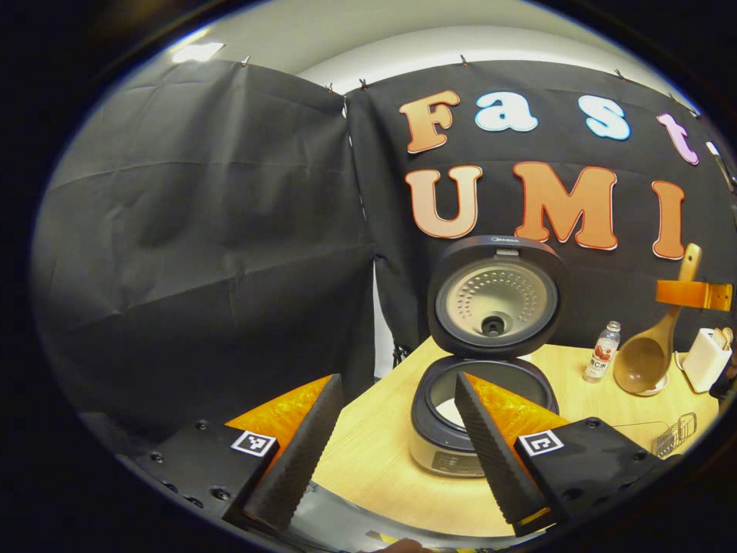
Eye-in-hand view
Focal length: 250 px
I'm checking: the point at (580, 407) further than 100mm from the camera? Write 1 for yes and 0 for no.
1
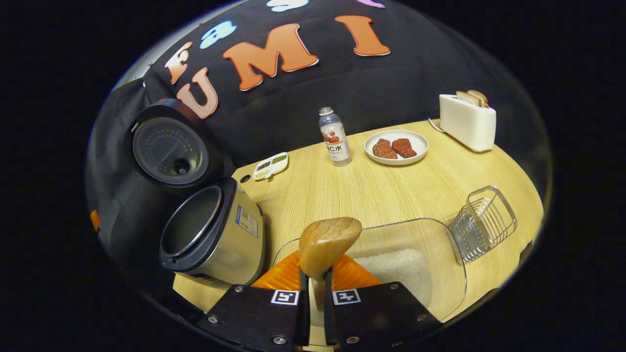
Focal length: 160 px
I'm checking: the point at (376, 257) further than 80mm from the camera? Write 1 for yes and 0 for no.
1
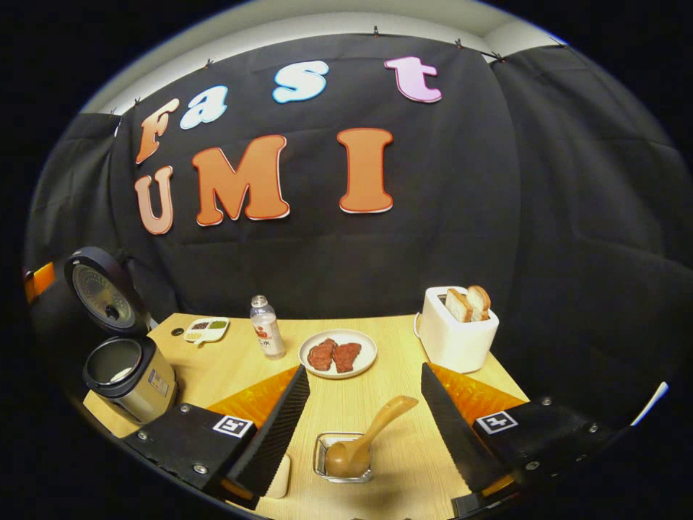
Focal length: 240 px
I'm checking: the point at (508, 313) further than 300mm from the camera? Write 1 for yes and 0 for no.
1
